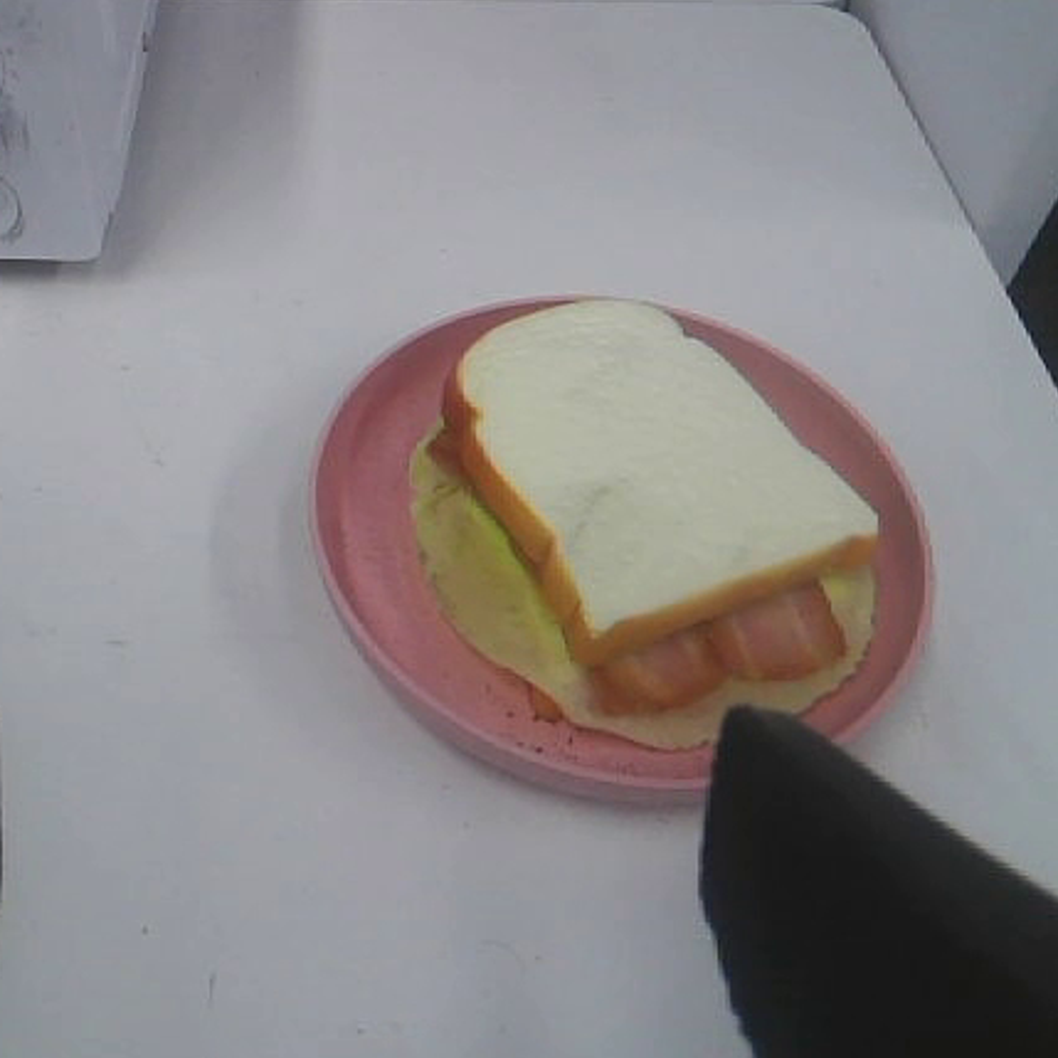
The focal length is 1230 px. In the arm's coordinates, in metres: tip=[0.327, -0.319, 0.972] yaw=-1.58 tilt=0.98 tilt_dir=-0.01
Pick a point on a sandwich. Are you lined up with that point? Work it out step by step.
Sandwich: at (657, 489)
Spot straight below the gripper: below the image
Error right in the image ≈ 0.102 m
Error up in the image ≈ 0.181 m
Image right, in the arm's axes = (cos(yaw), sin(yaw)) = (cos(-1.58), sin(-1.58)) = (-0.009, -1.000)
Image up, in the arm's axes = (-sin(yaw), cos(yaw)) = (1.000, -0.009)
Move = error right * image right + error up * image up = 0.102 * (-0.009, -1.000) + 0.181 * (1.000, -0.009) = (0.180, -0.104) m
New position = tip + move = (0.327, -0.319) + (0.180, -0.104) = (0.507, -0.423) m
Length of the move = sqrt(0.180^2 + (-0.104)^2) = 0.208 m
Lined up (within 0.02 m)? 0.208 >= 0.02, so no
